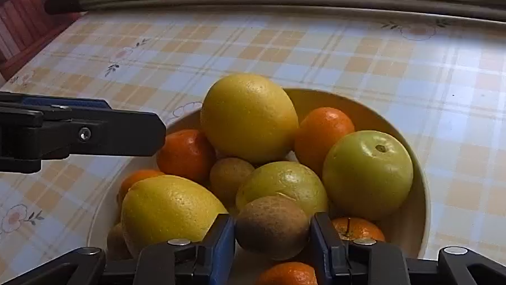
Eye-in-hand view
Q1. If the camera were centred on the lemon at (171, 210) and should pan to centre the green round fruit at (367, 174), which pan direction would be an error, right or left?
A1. Left.

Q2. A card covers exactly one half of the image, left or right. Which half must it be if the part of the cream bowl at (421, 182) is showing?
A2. Left.

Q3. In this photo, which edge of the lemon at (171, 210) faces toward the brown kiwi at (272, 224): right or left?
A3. Right.

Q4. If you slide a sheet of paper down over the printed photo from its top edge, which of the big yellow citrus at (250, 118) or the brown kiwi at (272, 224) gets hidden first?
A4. The big yellow citrus.

